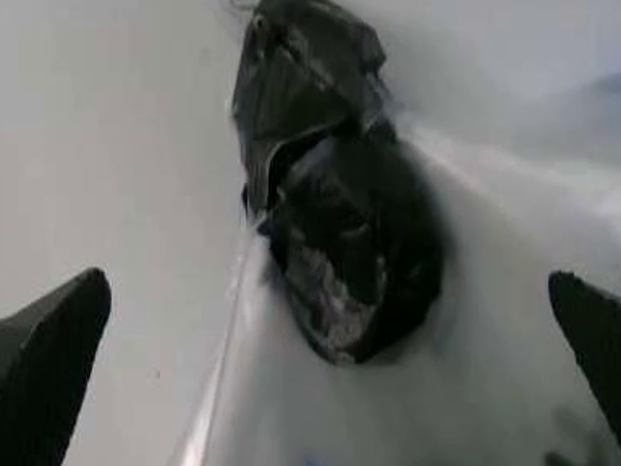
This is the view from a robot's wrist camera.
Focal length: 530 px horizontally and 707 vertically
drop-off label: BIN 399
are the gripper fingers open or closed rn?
They're open, with a wide gap between them.
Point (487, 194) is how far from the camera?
18.2 cm
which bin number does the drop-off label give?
bin 399
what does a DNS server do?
It translates domain names into IP addresses.
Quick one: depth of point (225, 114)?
24.7 cm
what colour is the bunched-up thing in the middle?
It's black.
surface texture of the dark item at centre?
shiny and wrinkled
